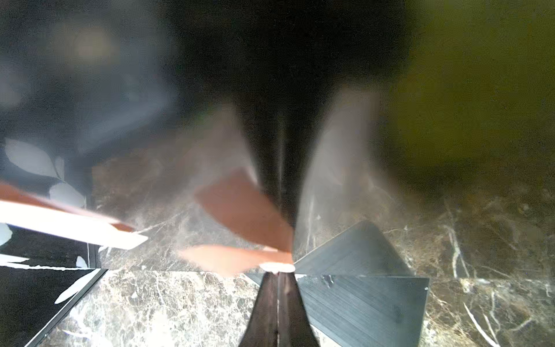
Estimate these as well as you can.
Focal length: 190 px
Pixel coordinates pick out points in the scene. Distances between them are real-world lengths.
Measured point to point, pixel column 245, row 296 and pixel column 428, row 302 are 0.255 m apart.
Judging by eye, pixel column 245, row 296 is 0.287 m from the camera.
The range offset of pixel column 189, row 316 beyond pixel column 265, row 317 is 0.215 m.
